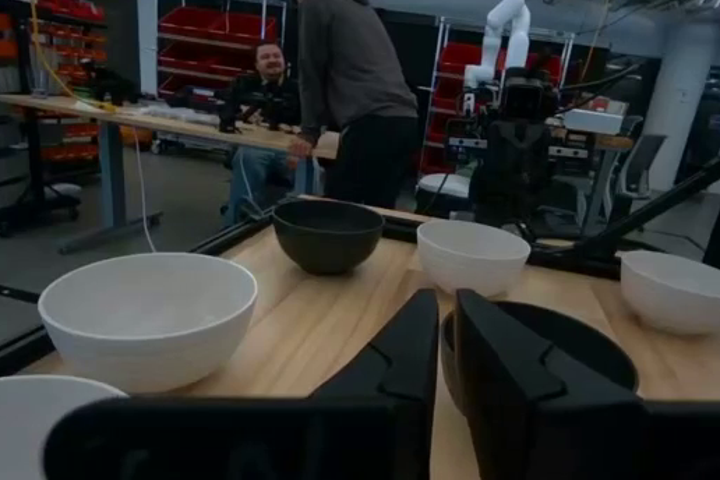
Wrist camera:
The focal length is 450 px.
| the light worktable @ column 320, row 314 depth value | 0.515 meters |
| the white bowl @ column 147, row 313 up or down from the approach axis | down |
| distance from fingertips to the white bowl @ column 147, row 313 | 0.387 meters |
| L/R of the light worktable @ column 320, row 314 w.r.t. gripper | left |
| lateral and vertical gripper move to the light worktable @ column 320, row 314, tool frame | left 0.116 meters, down 0.204 meters |
